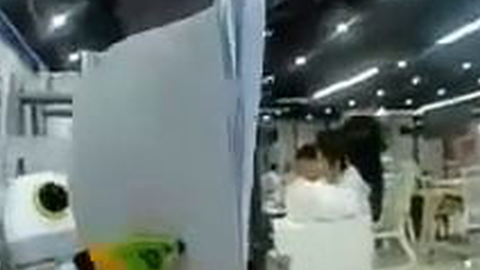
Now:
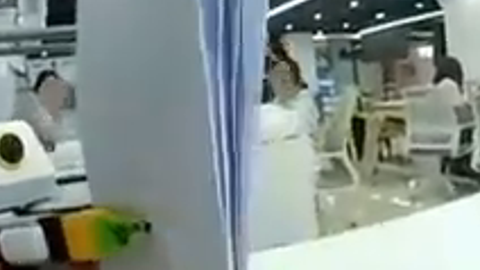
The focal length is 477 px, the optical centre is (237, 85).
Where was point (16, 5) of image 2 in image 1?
[79, 69]
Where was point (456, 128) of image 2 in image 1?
out of view
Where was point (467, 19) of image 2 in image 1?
out of view
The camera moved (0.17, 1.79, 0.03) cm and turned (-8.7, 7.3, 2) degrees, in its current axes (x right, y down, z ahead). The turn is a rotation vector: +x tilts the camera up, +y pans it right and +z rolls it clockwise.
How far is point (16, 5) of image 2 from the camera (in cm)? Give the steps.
In image 1: (79, 69)
Lens distortion: too large to triangulate
Depth ≈ 453.9 cm
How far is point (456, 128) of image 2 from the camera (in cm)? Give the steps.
In image 1: out of view, so can't triangulate
Depth ≈ 331.5 cm
